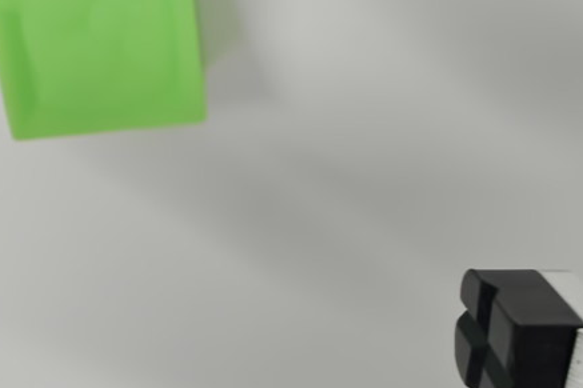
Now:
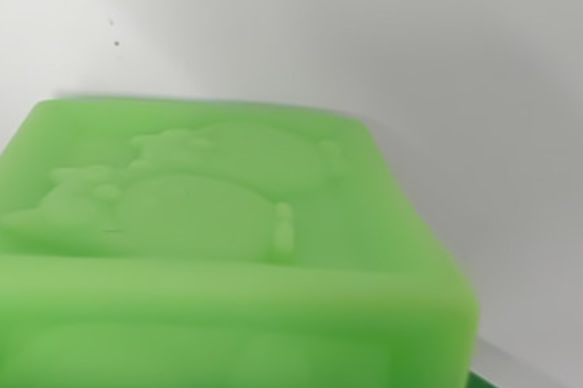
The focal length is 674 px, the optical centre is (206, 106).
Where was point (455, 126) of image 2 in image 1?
out of view
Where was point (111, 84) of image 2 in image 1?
out of view
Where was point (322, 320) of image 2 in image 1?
out of view
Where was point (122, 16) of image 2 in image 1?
out of view
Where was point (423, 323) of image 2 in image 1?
out of view
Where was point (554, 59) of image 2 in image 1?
out of view
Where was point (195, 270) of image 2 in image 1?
out of view
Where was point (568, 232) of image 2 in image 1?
out of view
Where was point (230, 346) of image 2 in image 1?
out of view
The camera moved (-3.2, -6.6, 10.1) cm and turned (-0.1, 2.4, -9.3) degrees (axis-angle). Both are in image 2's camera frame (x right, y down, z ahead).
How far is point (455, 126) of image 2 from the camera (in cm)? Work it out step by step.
In image 1: out of view, so can't triangulate
Depth by eye ≈ 11.8 cm
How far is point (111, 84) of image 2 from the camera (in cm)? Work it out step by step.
In image 1: out of view, so can't triangulate
Depth by eye ≈ 11.6 cm
